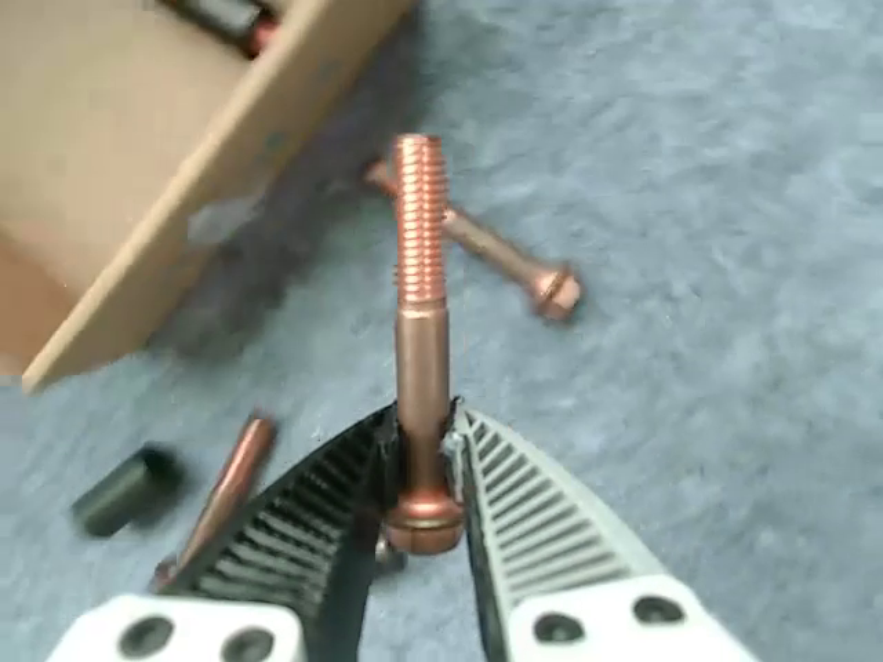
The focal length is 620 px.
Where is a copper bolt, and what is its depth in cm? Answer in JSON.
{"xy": [424, 524], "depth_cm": 12.0}
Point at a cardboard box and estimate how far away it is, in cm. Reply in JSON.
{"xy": [140, 127], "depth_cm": 20.0}
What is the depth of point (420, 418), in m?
0.119
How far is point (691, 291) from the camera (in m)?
0.194
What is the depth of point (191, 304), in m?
0.210
